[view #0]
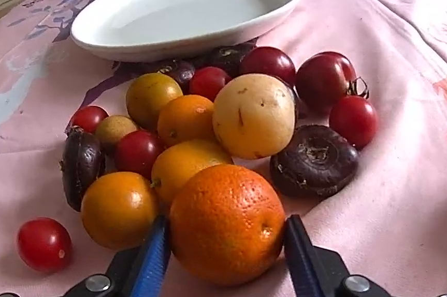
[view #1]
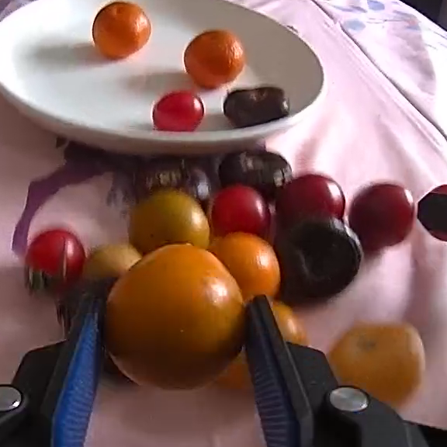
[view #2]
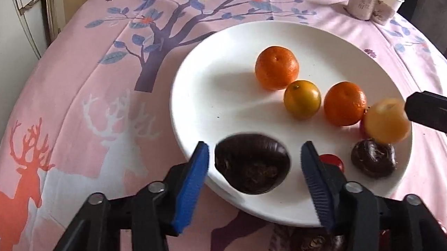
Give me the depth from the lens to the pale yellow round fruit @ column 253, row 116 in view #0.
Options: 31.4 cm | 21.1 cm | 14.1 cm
14.1 cm
